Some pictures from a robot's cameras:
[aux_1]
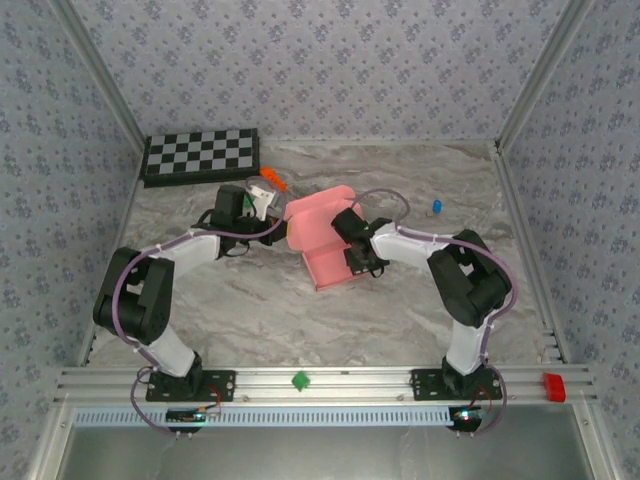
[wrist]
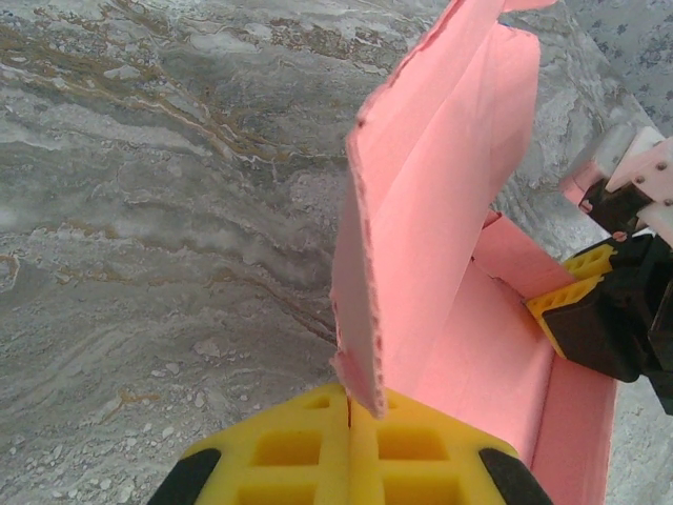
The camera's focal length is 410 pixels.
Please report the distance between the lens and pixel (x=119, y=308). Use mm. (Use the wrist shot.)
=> 166
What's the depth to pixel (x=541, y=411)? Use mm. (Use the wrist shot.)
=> 241
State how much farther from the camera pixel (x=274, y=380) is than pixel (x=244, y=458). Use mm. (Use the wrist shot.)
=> 123
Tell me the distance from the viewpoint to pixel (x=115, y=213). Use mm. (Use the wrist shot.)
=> 179
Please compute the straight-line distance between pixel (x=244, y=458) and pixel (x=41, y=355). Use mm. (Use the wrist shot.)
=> 128
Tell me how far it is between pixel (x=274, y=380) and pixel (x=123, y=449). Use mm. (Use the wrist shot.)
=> 63
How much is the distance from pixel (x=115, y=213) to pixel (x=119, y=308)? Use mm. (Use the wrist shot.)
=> 43
